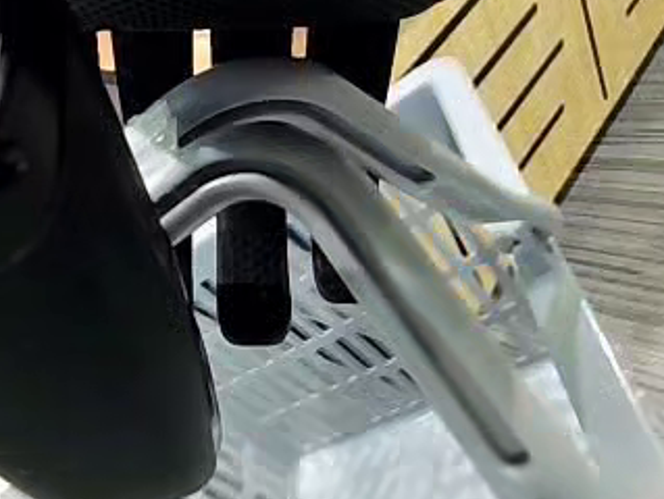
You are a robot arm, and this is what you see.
point x=565, y=156/point x=80, y=213 closer to camera: Point x=80, y=213
point x=344, y=246 z distance from camera: 0.094 meters
closest between point x=442, y=485 and point x=150, y=335: Point x=150, y=335
estimated depth of point x=446, y=171: 0.122 meters
viewer distance to point x=128, y=319: 0.067 meters
